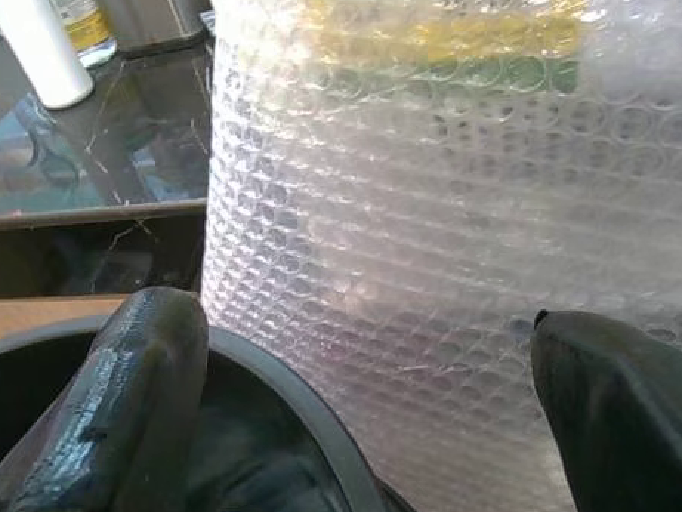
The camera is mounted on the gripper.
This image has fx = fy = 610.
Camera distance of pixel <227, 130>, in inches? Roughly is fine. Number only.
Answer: 8
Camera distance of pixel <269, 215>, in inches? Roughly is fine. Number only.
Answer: 8
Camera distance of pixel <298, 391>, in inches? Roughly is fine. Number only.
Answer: 7
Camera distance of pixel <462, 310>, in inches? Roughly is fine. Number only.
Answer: 8
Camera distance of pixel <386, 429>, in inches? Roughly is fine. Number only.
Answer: 10
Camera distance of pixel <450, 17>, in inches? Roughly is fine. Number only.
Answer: 6
